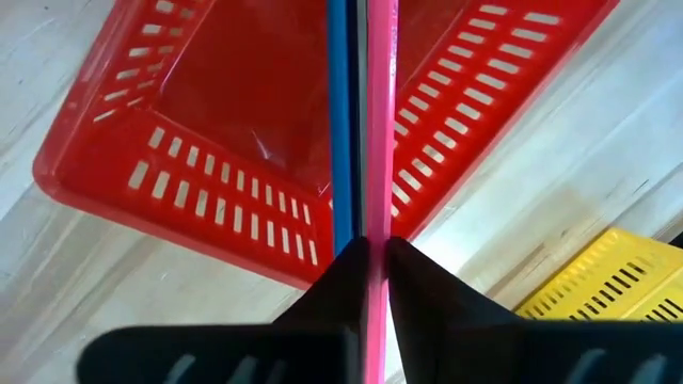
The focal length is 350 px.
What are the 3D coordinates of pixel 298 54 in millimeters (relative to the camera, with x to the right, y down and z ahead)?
(-21, -56, 142)

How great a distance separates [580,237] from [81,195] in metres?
0.315

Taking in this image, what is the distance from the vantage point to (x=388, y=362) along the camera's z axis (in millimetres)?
272

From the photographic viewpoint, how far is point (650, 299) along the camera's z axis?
22.8 cm

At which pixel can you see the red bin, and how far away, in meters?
(215, 181), 0.134 meters

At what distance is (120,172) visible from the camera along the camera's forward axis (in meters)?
0.104

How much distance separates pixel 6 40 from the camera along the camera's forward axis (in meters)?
0.112

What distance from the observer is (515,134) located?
0.661 feet

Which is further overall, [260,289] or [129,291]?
[260,289]

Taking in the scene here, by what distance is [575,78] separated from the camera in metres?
0.196

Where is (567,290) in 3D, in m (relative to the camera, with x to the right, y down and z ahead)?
(0.173, 0.078, 0.272)

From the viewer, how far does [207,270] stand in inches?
7.01

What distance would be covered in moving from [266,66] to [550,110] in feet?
0.534

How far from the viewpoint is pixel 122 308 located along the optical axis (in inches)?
6.79

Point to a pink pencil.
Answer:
[379,107]

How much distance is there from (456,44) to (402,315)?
0.402 ft

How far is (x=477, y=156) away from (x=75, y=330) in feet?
0.671

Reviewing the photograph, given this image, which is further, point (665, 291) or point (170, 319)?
point (665, 291)

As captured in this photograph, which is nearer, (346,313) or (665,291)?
(346,313)
